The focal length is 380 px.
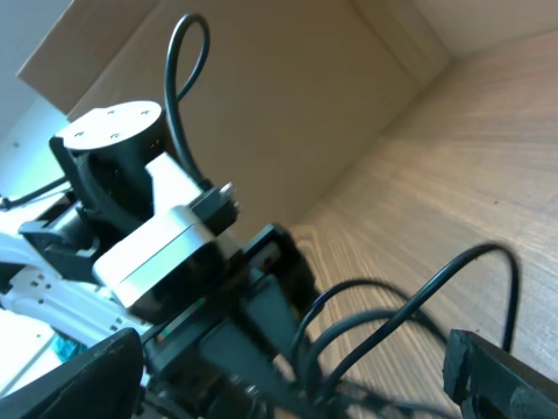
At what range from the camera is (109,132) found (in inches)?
8.41

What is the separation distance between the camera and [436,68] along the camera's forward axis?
91.8 cm

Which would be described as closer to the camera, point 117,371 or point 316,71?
point 117,371

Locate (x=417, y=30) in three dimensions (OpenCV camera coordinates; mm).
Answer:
(340, -435, 896)

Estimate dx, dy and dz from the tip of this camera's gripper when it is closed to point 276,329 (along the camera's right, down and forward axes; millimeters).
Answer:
(-6, 21, 82)

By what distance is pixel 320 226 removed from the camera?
2.784 ft

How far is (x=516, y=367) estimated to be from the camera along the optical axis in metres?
0.069

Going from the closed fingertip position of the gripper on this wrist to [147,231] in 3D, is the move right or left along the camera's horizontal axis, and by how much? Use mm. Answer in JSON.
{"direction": "left", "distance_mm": 54}

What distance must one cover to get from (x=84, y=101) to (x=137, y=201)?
87.7 cm

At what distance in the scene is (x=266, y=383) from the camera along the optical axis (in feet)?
0.546

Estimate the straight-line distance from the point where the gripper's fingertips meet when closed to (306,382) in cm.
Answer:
7.9

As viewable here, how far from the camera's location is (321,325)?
0.560 metres

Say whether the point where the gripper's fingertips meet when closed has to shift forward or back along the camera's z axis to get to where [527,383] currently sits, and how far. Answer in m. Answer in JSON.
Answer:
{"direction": "back", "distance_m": 0.031}

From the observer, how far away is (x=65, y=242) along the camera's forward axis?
0.266 metres

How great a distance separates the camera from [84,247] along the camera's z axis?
10.51 inches

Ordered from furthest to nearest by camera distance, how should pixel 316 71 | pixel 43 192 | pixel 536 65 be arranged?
pixel 316 71 > pixel 536 65 > pixel 43 192

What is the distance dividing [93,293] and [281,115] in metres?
0.629

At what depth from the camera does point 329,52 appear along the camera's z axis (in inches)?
35.70

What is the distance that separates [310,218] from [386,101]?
350 millimetres

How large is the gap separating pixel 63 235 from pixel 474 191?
0.467 m

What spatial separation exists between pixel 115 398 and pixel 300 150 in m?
0.899

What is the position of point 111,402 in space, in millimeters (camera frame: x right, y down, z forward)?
(-36, 41, 83)

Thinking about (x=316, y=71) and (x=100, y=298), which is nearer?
(x=100, y=298)

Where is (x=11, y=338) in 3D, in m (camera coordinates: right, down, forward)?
(-1.288, 0.620, 1.876)

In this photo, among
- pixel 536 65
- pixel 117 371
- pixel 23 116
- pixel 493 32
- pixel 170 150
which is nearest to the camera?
pixel 117 371

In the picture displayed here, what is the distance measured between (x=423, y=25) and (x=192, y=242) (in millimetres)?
960

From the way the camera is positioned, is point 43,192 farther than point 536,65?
No
